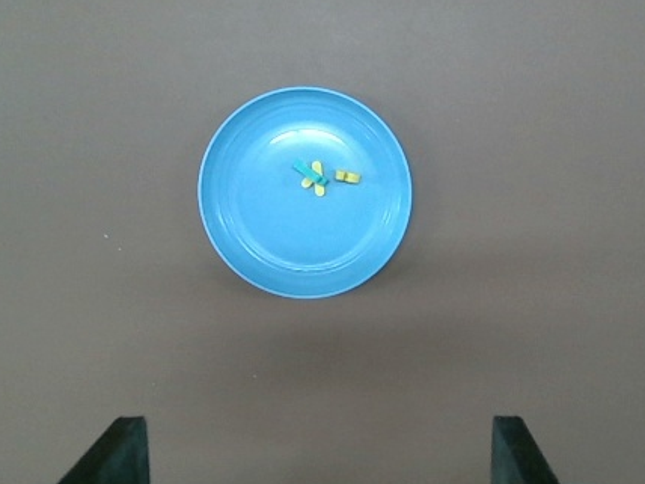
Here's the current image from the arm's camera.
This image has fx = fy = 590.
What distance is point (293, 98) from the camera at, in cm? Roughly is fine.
53 centimeters
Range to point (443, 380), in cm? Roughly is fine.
59 centimeters
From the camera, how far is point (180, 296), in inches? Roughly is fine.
23 inches
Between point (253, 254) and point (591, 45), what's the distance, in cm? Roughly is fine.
38 centimeters
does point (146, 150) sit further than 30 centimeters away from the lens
yes
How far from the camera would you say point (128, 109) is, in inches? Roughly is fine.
22 inches
